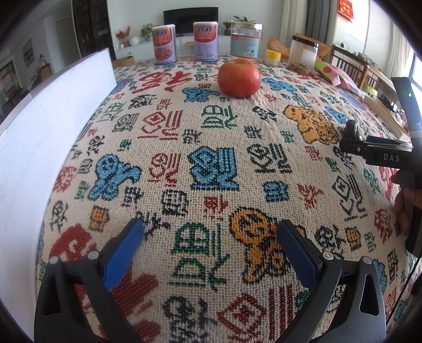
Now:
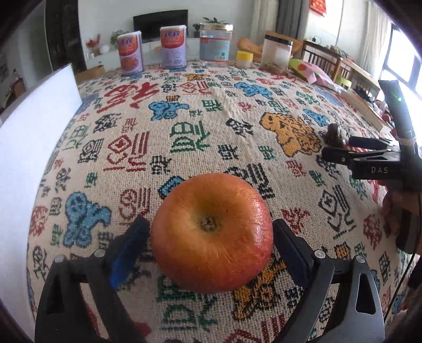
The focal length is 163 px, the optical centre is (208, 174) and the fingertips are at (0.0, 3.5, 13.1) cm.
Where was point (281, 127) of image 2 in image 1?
[303, 118]
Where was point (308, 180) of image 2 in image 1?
[324, 164]
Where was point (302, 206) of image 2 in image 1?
[316, 185]
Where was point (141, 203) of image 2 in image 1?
[171, 165]
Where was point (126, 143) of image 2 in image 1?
[161, 118]
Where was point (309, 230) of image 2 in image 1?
[321, 207]
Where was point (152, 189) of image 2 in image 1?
[182, 154]
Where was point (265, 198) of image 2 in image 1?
[283, 172]
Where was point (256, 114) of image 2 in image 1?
[280, 105]
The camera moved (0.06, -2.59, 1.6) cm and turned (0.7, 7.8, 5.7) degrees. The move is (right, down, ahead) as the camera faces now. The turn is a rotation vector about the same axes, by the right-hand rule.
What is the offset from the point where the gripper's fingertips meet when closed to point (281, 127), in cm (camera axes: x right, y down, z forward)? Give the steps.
Same point in image 1: (303, 118)
Lens distortion: too large to triangulate
Depth ≈ 19.8 cm
Right of the camera ≈ 9.8 cm
Down from the camera ≈ -6.4 cm
Offset = (right, down, depth) − fingertips = (9.8, -6.4, 19.8) − (0.0, 3.5, 13.1) = (9.8, -9.9, 6.7) cm
Would closing now pinch that exact spot? no
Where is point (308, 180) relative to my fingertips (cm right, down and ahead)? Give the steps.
Same point in image 1: (324, 164)
Lens distortion: too large to triangulate
Depth ≈ 14.6 cm
Right of the camera ≈ 10.3 cm
Down from the camera ≈ 0.5 cm
Offset = (right, down, depth) − fingertips = (10.3, 0.5, 14.6) − (0.0, 3.5, 13.1) = (10.3, -3.0, 1.5) cm
Would closing now pinch that exact spot? no
